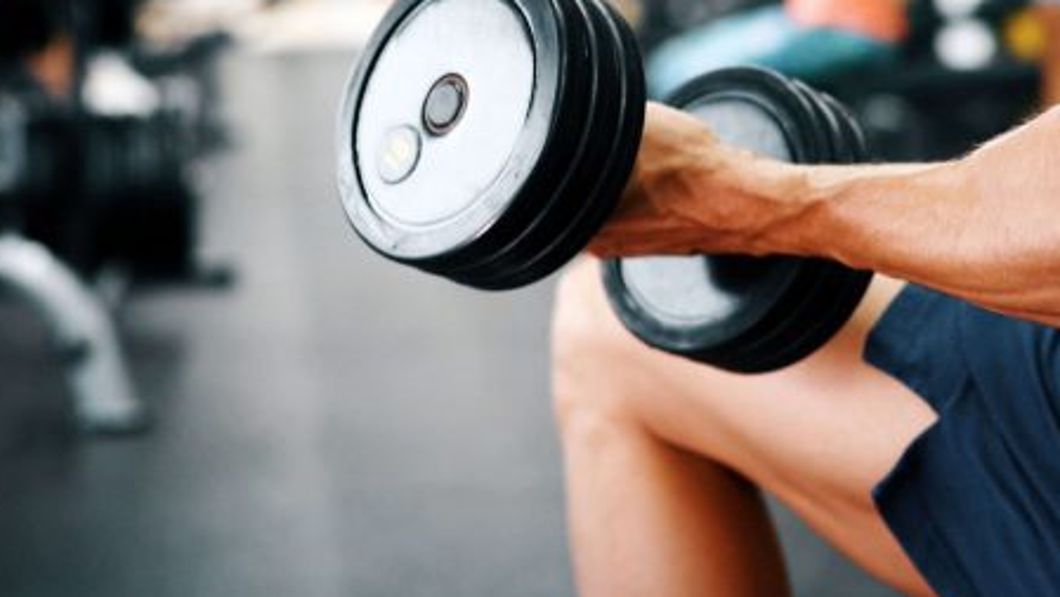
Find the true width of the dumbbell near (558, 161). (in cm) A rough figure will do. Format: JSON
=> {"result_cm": 15}
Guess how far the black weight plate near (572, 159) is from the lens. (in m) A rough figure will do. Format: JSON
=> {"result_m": 1.30}
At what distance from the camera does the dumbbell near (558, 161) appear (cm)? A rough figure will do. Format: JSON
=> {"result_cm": 130}
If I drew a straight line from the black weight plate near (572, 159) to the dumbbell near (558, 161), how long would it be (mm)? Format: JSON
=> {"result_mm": 7}
